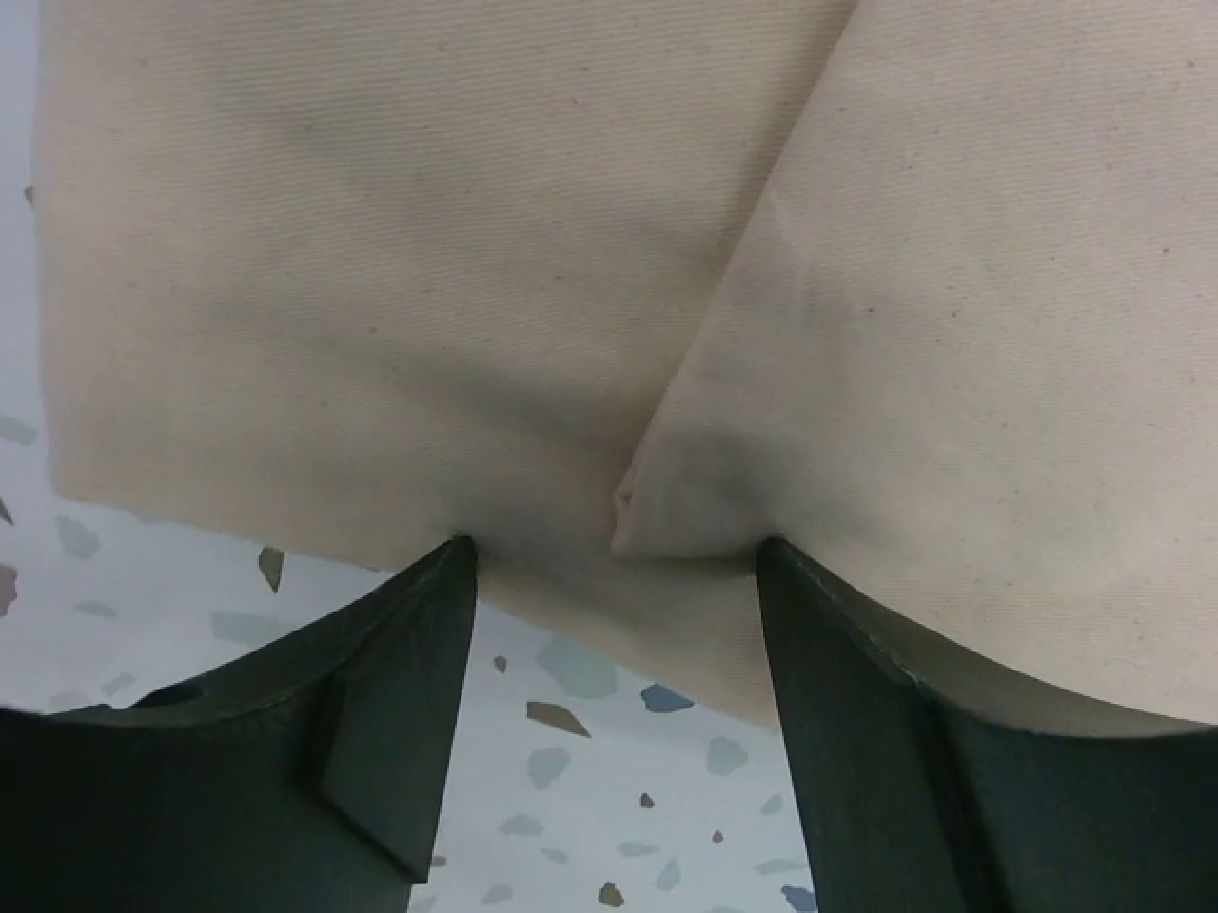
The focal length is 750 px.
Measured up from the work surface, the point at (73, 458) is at 0.0 centimeters.
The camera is 12.9 centimeters above the work surface.
